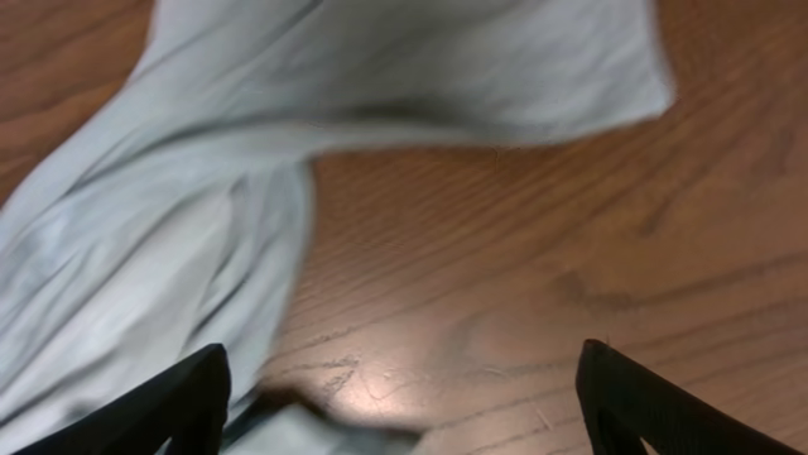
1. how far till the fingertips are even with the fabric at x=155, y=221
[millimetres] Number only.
135
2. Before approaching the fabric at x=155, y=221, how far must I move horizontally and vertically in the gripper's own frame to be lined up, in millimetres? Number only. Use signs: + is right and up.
-137, -21
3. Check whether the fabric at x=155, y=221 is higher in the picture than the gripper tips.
yes
